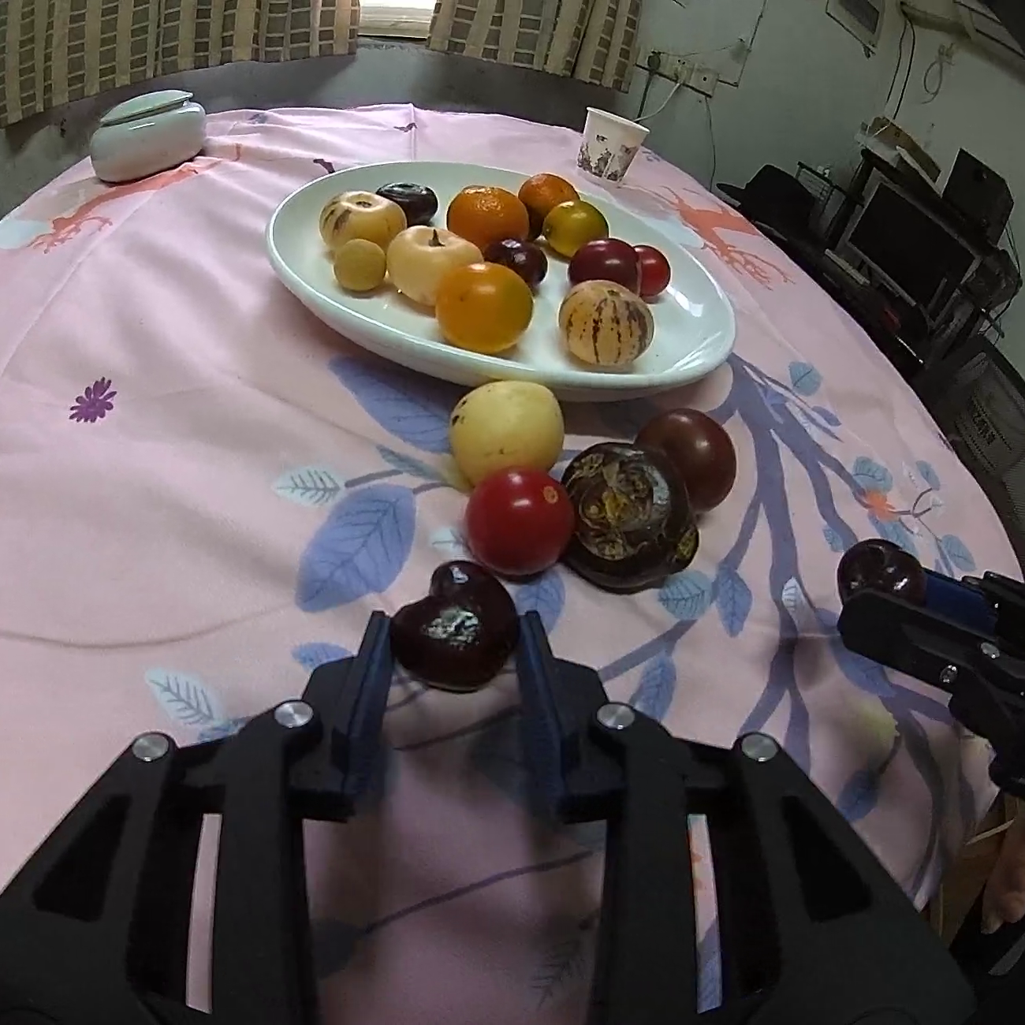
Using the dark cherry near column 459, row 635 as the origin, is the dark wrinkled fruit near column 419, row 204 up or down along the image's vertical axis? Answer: up
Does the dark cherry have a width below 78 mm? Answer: Yes
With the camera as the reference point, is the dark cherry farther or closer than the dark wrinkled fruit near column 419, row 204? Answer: closer
